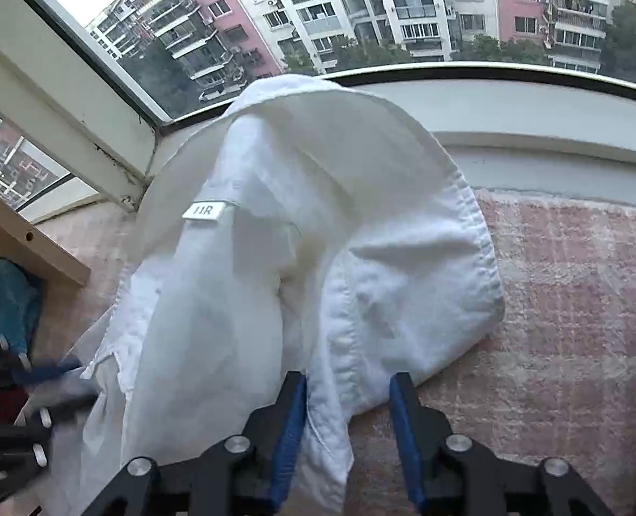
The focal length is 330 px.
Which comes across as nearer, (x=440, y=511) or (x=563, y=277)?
(x=440, y=511)

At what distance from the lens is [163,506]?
5.9cm

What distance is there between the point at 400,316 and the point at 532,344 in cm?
6.4

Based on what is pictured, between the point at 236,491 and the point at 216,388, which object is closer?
the point at 236,491

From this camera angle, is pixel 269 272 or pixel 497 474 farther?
pixel 269 272

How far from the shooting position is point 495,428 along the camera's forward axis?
0.113 metres

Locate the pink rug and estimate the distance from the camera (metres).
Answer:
[562, 285], 0.125 metres

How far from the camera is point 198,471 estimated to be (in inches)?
2.47

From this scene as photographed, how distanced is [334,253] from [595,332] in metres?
0.124

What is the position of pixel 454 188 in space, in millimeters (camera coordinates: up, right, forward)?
(28, 53, 121)

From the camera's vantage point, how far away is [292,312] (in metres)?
0.130

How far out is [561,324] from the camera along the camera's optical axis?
11.9cm

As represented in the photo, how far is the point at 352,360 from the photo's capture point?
120 millimetres

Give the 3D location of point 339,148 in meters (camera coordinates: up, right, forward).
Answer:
(0.043, 0.008, 0.126)

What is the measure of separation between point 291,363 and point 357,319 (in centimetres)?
3.0

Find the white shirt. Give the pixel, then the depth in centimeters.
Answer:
[292,236], 12.6 centimeters

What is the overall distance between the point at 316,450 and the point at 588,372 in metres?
0.121

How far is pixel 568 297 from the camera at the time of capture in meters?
0.122

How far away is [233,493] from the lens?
59 millimetres
